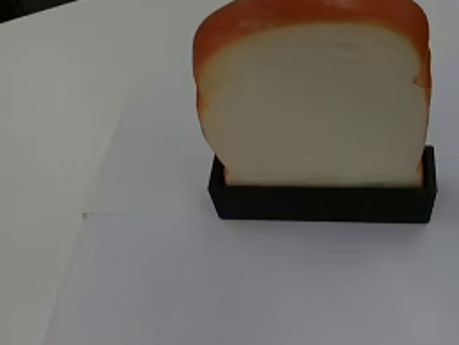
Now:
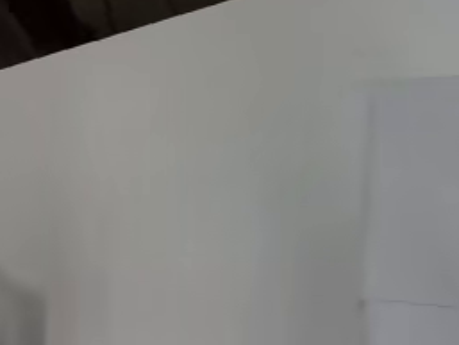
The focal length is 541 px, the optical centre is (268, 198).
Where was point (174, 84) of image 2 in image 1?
[37, 64]
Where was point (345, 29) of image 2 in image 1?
[179, 21]
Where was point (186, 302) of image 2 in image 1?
[30, 234]
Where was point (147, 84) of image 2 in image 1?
[15, 64]
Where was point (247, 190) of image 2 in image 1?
[86, 150]
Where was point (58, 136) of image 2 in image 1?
out of view
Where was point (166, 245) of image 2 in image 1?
[19, 193]
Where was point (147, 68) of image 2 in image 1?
[17, 50]
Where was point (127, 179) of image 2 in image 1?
out of view
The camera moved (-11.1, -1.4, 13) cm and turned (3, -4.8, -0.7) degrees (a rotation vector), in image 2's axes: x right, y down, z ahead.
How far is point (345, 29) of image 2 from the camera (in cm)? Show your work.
Same point in image 1: (179, 21)
Lens distortion: small
With the camera's turn undone = (179, 21) rotated by (-3, 4.8, 0.7) degrees = (228, 53)
Disparity in x = 228 - 345 = -117 px
Pixels from centre = 228 - 268 = -40 px
Depth = (focal length * move right - pixels from centre * move ahead) / disparity = (541 * (-11.1) - (-40) * 13) / (-117) = (-6005.1 - (-520)) / (-117) = -5485.1 / (-117) = 46.9 cm
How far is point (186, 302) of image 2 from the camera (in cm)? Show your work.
Same point in image 1: (30, 234)
Lens distortion: small
With the camera's turn undone = (30, 234) rotated by (-3, 4.8, 0.7) degrees = (81, 258)
Disparity in x = 81 - 186 = -105 px
Pixels from centre = 81 - 268 = -187 px
Depth = (focal length * move right - pixels from centre * move ahead) / disparity = (541 * (-11.1) - (-187) * 13) / (-105) = (-6005.1 - (-2431)) / (-105) = -3574.1 / (-105) = 34.0 cm
